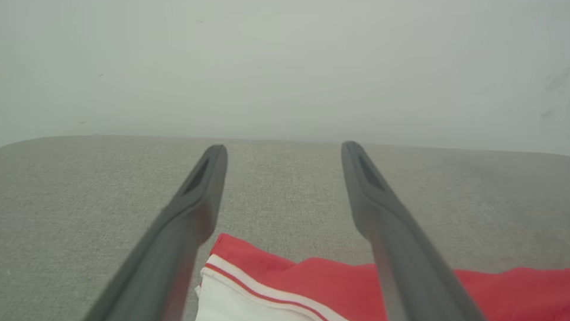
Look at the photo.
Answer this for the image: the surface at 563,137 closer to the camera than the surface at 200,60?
No.
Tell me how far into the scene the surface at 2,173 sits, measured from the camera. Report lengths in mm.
382
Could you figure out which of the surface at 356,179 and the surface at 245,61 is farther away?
surface at 245,61
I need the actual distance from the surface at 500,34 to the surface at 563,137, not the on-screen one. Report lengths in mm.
405
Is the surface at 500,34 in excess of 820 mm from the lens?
No.
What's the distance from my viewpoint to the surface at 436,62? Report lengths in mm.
612
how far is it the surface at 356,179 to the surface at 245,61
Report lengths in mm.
555
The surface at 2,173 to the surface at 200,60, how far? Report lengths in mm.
359
